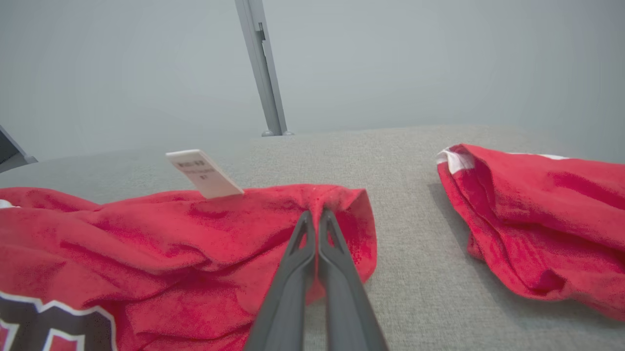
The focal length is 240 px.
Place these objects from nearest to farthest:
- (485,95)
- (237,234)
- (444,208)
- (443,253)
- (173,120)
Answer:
(237,234)
(443,253)
(444,208)
(485,95)
(173,120)

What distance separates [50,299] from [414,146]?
14.05 inches

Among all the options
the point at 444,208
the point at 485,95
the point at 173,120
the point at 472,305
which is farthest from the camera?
the point at 173,120

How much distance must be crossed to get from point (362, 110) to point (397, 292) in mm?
560

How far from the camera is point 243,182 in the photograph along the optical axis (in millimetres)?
278

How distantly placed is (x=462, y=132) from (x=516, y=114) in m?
0.393

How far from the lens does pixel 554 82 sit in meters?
0.523

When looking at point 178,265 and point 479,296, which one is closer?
point 178,265

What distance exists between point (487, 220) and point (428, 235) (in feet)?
0.140

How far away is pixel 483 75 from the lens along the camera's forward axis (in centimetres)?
54.0

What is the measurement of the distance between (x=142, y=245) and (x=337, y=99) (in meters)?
0.582

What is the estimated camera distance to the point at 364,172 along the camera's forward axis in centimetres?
27.2

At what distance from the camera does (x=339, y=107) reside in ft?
2.095

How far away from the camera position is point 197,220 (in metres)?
0.138

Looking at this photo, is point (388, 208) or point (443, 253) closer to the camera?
point (443, 253)

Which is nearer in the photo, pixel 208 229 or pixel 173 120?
pixel 208 229

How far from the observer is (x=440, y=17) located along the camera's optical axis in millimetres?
484

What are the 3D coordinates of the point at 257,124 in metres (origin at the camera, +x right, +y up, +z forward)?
(-0.160, 0.208, 0.716)

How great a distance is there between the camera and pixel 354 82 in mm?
592

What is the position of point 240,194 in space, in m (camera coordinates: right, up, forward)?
(-0.037, 0.000, 0.128)

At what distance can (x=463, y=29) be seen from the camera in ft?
1.615

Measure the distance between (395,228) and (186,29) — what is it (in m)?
0.677

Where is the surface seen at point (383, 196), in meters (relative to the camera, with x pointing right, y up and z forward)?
(0.070, -0.002, 0.235)
